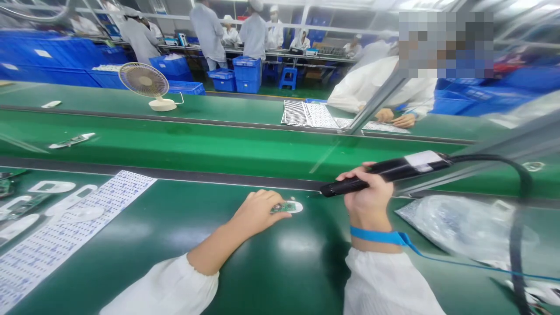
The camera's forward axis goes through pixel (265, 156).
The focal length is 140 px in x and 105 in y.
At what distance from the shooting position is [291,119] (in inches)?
25.09

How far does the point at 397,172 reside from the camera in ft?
0.73

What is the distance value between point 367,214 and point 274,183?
0.767 feet

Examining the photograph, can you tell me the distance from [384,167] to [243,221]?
28.3 cm

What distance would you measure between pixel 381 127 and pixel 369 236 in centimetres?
71.0

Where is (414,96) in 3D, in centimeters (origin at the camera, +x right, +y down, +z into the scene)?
(85.6, -45.4, 77.5)

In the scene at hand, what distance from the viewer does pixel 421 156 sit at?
7.80 inches

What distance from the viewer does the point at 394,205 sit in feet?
1.19

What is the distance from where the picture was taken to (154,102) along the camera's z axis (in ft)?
2.18

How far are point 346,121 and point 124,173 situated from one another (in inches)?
35.90

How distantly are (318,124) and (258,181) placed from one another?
47.2cm

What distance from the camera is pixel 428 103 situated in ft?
2.39

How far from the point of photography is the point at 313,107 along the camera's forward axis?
2.596 feet

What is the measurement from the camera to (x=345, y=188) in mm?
268

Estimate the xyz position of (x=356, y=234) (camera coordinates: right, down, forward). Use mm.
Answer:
(160, 184, 237)

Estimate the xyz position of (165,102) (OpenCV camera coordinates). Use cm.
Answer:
(-50.7, -36.0, 67.8)

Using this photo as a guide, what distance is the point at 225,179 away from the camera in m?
0.39

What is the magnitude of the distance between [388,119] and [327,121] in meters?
0.30
